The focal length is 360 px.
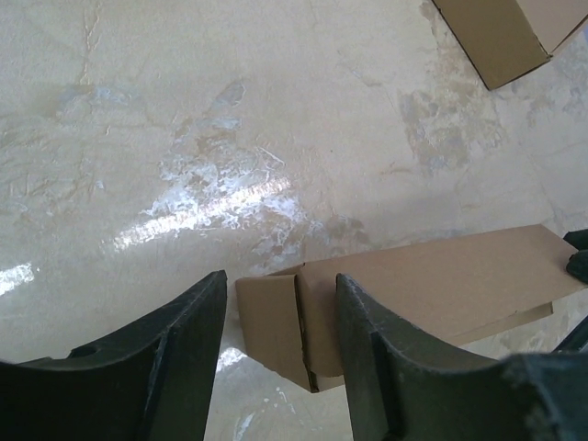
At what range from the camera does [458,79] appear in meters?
0.366

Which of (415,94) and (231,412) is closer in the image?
(231,412)

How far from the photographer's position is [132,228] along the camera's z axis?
21.5 centimetres

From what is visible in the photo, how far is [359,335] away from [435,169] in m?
0.274

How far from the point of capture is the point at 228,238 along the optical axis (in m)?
0.239

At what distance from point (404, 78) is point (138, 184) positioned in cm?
25.3

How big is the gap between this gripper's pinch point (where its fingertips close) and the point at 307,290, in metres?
0.012

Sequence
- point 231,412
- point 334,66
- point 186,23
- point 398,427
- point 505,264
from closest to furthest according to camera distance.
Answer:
point 398,427 < point 505,264 < point 231,412 < point 186,23 < point 334,66

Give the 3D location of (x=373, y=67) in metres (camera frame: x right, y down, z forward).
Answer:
(0.066, -0.139, 0.318)

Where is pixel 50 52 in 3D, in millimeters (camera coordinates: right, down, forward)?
(-148, -101, 210)

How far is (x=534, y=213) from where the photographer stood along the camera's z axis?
0.386m

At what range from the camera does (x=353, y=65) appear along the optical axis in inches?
12.14

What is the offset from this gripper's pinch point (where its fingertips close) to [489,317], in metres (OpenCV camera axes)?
(0.094, 0.018, 0.013)

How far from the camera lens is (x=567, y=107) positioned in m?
0.448

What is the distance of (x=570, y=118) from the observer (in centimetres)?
44.8

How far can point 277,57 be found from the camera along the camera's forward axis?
0.277 metres

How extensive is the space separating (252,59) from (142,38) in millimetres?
76

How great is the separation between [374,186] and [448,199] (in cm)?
8.5

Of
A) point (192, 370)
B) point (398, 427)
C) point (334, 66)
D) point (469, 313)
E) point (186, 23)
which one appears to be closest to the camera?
point (398, 427)

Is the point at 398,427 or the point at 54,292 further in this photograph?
the point at 54,292

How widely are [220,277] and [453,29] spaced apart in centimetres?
37.1

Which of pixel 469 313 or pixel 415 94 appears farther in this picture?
pixel 415 94

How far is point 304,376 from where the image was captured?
6.04 inches

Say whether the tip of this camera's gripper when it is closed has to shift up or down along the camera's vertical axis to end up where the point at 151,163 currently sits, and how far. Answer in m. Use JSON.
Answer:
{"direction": "up", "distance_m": 0.062}

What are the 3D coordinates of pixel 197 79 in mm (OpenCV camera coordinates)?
(-71, -100, 246)

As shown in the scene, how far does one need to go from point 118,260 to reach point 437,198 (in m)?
0.264

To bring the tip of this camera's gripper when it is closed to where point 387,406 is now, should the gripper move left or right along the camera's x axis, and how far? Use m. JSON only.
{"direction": "right", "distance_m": 0.024}
